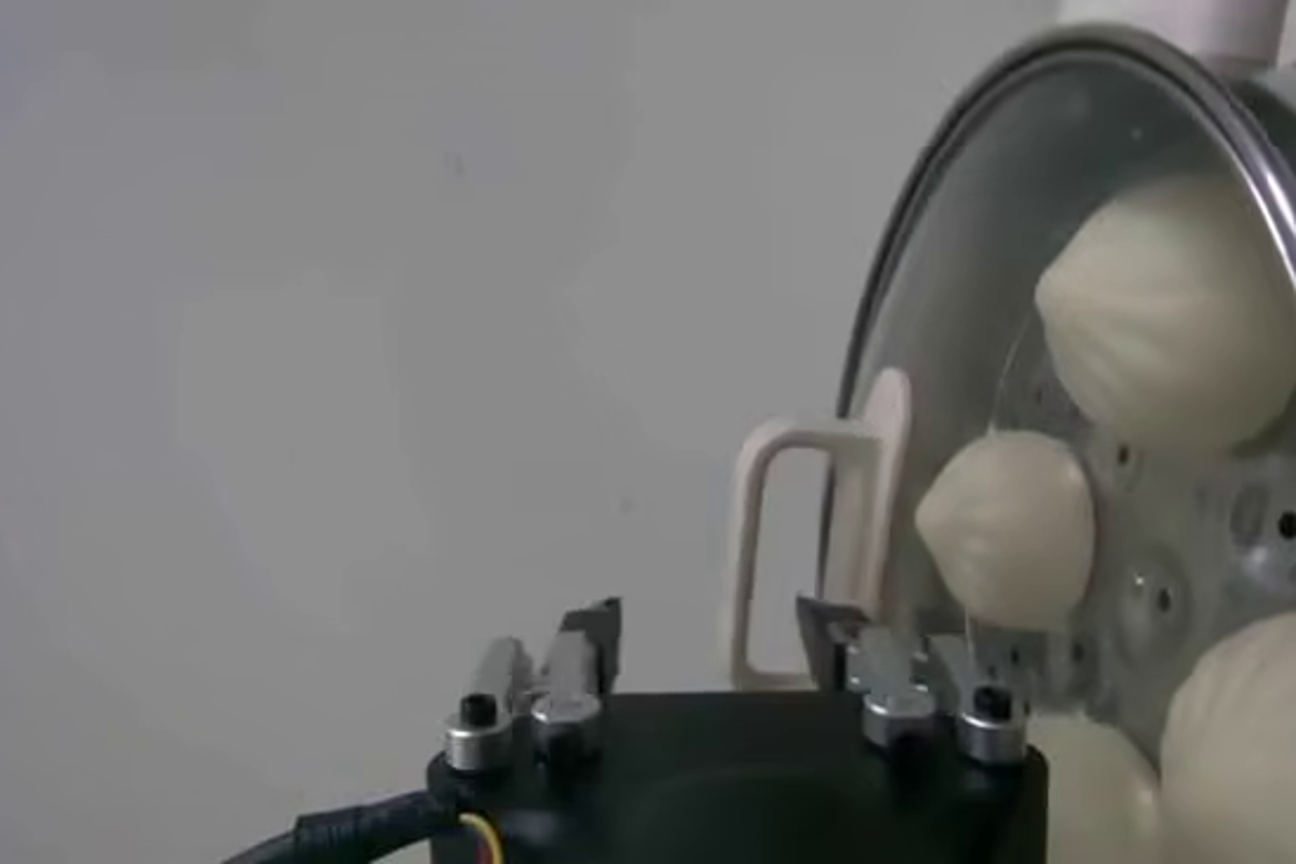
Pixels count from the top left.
### To grasp the baozi @ x=1006, y=506, what opening width is needed? (in cm)
roughly 6.2 centimetres

